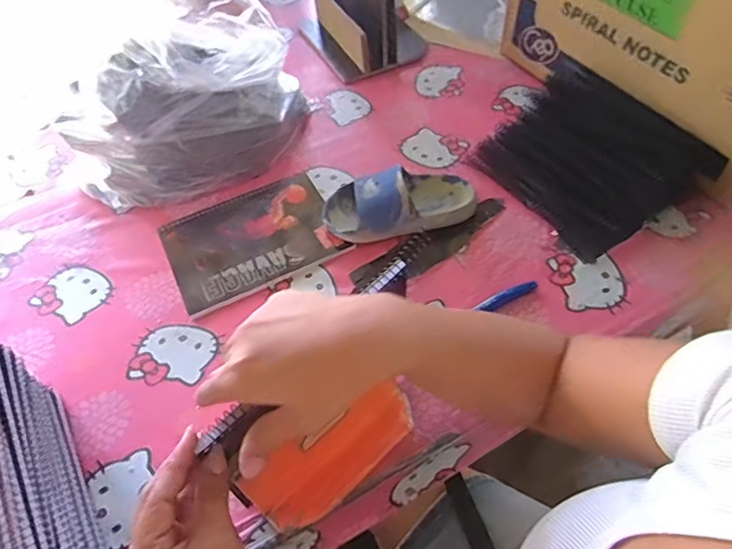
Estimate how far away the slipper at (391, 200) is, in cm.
63.6
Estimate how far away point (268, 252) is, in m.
0.648
